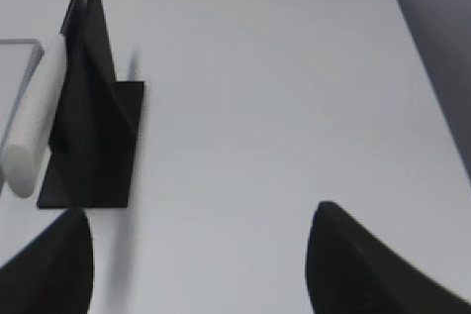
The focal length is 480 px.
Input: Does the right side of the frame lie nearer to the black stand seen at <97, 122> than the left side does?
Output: no
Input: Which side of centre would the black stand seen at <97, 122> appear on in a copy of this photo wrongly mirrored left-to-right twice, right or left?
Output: left
